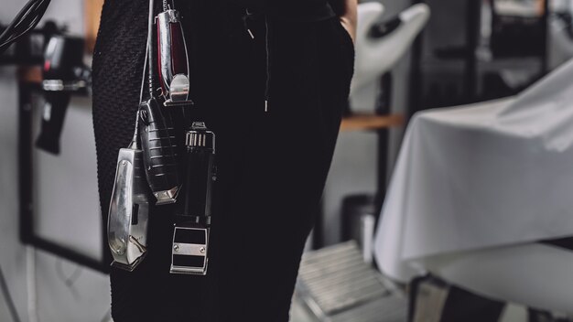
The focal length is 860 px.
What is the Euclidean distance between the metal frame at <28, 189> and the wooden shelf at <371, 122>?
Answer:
101 cm
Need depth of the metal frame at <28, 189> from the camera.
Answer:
229 cm
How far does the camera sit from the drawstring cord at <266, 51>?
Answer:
112 cm
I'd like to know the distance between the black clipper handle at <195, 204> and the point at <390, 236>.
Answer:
104 cm
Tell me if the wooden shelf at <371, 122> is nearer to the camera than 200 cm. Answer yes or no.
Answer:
no
